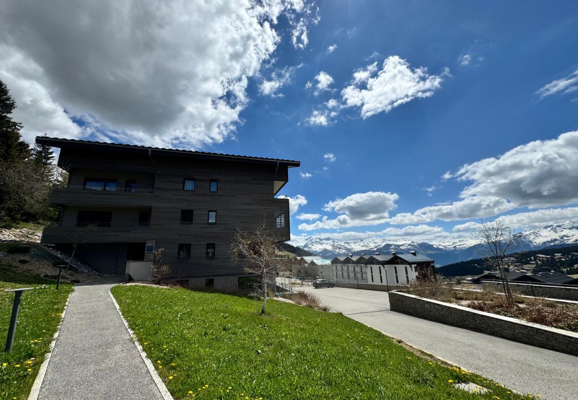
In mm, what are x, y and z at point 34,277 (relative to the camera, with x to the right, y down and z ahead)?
(-15405, 4668, 14148)

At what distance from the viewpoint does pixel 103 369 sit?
4941mm

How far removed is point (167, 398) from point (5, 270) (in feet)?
57.5

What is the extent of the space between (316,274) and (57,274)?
56.2m

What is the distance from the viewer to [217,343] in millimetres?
6258

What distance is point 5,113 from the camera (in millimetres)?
28828

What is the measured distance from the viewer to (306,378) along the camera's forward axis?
492 cm

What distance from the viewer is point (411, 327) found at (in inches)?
493

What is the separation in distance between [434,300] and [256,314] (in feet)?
36.1

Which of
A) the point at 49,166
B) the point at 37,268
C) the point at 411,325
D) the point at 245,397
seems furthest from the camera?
the point at 49,166

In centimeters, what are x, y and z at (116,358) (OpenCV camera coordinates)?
(-401, 367, 543)

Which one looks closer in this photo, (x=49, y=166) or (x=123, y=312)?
(x=123, y=312)

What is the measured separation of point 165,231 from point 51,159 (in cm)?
3925

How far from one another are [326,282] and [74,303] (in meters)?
40.9

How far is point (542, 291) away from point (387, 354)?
779 inches

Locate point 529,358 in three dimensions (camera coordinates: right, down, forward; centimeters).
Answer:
(811, 534, 788)

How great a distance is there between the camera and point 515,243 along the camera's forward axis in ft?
57.5

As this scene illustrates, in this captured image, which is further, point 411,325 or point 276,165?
point 276,165

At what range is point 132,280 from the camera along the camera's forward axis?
59.9ft

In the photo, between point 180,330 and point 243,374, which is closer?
point 243,374

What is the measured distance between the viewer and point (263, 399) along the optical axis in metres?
4.03

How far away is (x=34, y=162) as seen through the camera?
28406mm

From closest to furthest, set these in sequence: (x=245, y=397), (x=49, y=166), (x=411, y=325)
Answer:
(x=245, y=397) < (x=411, y=325) < (x=49, y=166)
